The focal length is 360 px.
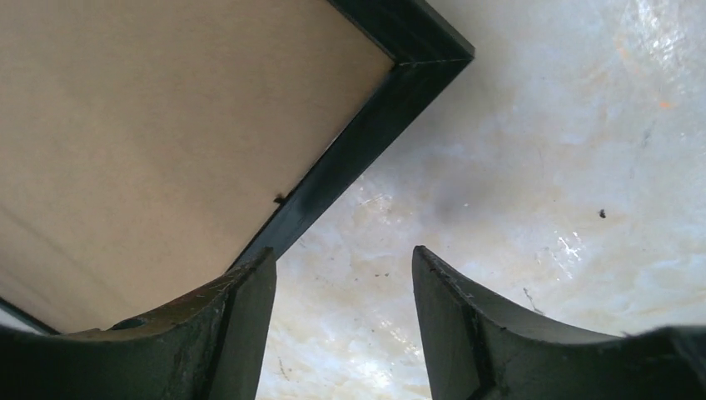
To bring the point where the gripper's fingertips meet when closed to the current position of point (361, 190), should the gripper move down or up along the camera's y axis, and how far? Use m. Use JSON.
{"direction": "up", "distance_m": 0.026}

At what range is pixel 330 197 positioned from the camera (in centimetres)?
16.9

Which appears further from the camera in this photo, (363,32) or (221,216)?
(221,216)

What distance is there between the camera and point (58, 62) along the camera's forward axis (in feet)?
0.562

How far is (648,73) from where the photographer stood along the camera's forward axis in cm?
10.8

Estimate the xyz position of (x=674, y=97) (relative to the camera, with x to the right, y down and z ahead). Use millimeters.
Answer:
(99, -32, 109)

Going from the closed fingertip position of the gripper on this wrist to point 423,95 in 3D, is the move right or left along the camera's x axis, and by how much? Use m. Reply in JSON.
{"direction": "right", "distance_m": 0.029}

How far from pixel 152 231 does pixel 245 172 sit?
0.095m

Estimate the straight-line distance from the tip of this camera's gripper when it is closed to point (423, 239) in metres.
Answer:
0.041

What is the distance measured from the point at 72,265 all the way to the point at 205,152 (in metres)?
0.201

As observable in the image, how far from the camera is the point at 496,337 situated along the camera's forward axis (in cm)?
6.3

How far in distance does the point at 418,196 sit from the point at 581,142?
63 millimetres

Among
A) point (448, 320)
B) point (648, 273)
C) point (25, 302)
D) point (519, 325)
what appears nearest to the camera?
point (519, 325)

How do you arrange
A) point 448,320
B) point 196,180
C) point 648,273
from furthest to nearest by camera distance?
point 196,180 > point 648,273 > point 448,320

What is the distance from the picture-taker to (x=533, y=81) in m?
0.118

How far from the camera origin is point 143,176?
0.655 feet

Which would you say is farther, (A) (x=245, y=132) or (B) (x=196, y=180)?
(B) (x=196, y=180)

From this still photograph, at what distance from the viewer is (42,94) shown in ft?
0.611

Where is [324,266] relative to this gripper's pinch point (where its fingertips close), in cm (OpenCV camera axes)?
(-1.2, 1.4, 4.9)

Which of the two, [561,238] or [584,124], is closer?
[584,124]

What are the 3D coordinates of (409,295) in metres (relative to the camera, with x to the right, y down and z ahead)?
(0.030, 0.049, 0.192)

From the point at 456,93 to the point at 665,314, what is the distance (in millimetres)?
133

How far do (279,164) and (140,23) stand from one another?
3.17 inches

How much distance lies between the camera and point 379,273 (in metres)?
0.189

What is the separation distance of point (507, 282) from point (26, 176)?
0.980 feet

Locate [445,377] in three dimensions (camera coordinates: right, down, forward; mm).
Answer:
(25, 47, 96)

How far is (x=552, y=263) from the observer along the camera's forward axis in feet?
0.509
